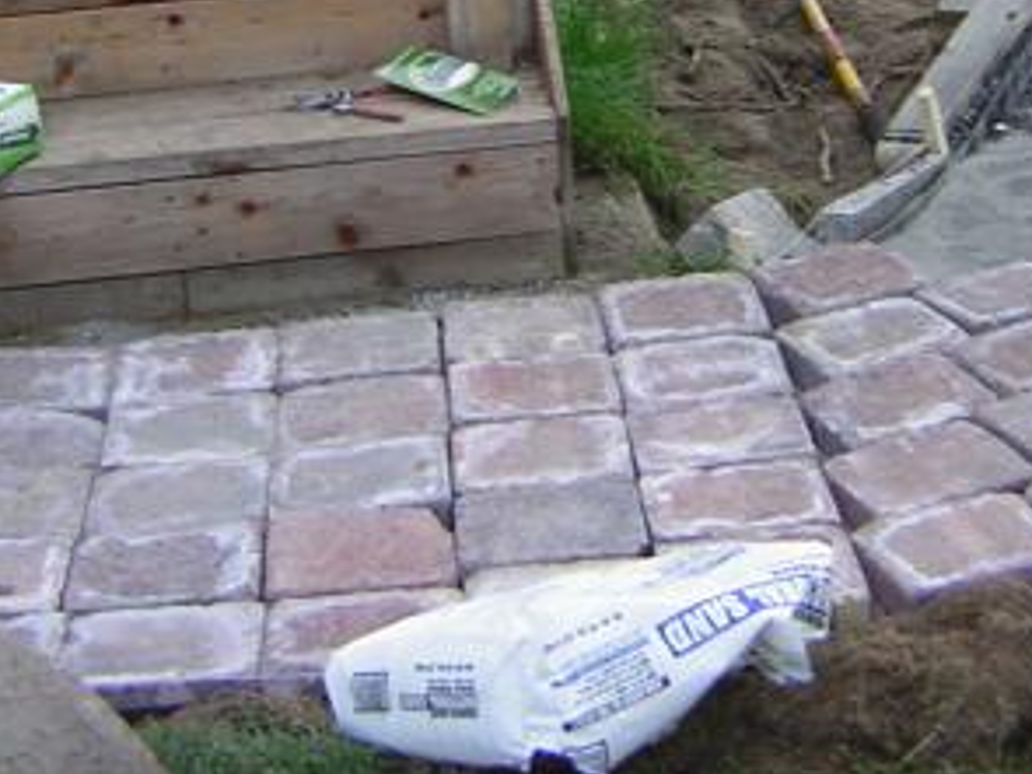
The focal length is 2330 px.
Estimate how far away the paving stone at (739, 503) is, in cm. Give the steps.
Edge pixels: (642, 506), (830, 494)
True size ≈ 23.6 cm
Size in the image = √((830 − 642)² + (506 − 494)²) = 188 px
Distance from the camera = focal length × true size ÷ size in the image = 2330 × 23.6 ÷ 188 = 292.5 cm
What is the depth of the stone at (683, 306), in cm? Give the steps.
Edge pixels: (603, 317), (761, 301)
True size ≈ 23.5 cm
Size in the image = √((761 − 603)² + (317 − 301)²) = 159 px
Distance from the camera = focal length × true size ÷ size in the image = 2330 × 23.5 ÷ 159 = 344.4 cm
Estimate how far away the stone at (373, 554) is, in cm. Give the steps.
Edge pixels: (265, 556), (453, 544)
True size ≈ 22.9 cm
Size in the image = √((453 − 265)² + (556 − 544)²) = 188 px
Distance from the camera = focal length × true size ÷ size in the image = 2330 × 22.9 ÷ 188 = 283.8 cm
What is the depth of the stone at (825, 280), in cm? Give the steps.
Edge pixels: (759, 295), (903, 259)
True size ≈ 22.6 cm
Size in the image = √((903 − 759)² + (295 − 259)²) = 148 px
Distance from the camera = focal length × true size ÷ size in the image = 2330 × 22.6 ÷ 148 = 355.8 cm
